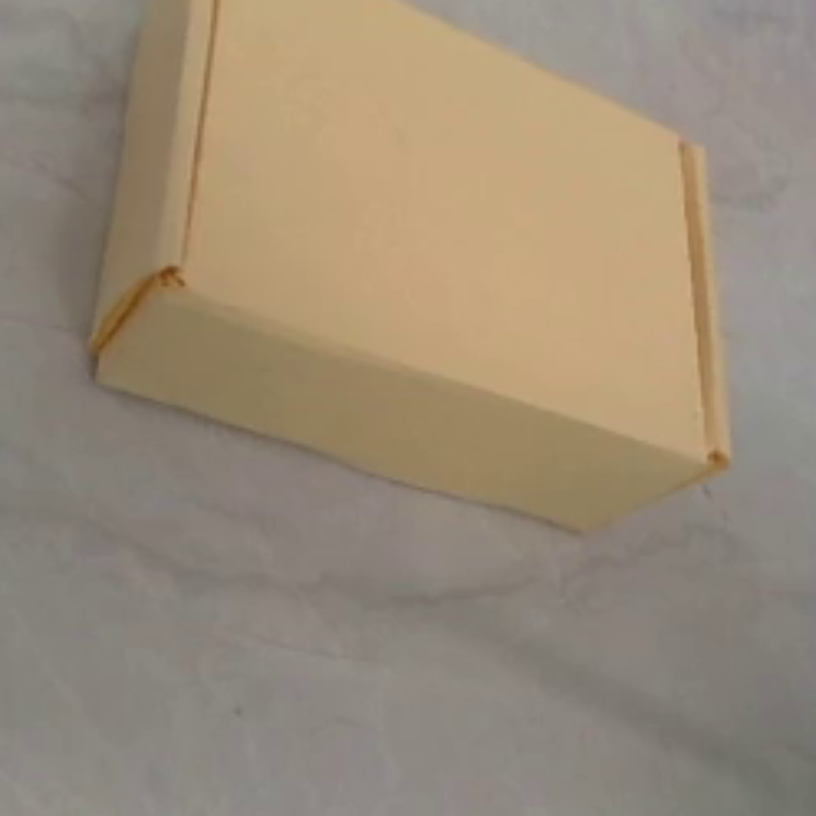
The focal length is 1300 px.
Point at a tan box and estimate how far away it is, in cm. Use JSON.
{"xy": [403, 251], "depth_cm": 29.1}
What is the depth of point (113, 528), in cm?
28.0
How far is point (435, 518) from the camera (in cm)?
32.2
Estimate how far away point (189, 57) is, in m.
0.282
